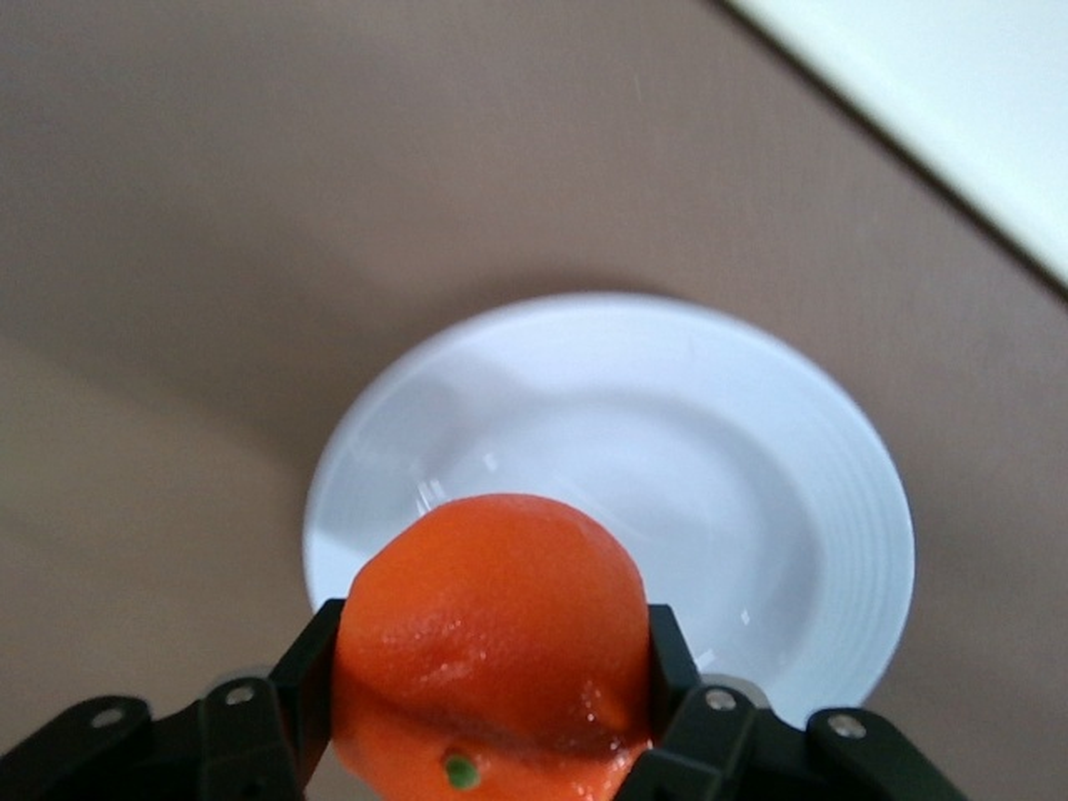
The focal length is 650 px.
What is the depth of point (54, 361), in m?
0.25
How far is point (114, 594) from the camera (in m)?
0.29
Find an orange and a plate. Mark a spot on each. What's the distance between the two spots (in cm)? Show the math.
Orange: at (491, 658), depth ≈ 12.2 cm
Plate: at (651, 413), depth ≈ 22.5 cm
Offset across the image ≈ 6.6 cm
Depth offset = 22.5 - 12.2 = 10.3 cm
Straight-line distance = √(offset across the image² + depth offset²) = √(6.6² + 10.3²) = 12.2 cm
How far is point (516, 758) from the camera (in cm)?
12.0
